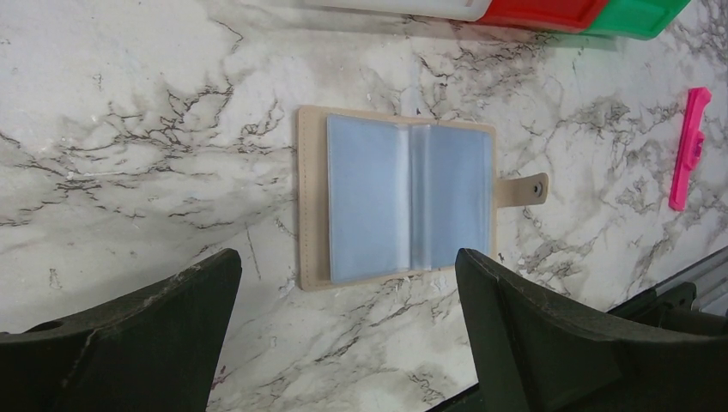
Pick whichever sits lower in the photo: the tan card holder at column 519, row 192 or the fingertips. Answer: the fingertips
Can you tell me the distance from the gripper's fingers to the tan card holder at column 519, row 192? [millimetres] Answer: approximately 178 mm
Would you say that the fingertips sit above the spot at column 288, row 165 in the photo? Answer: no
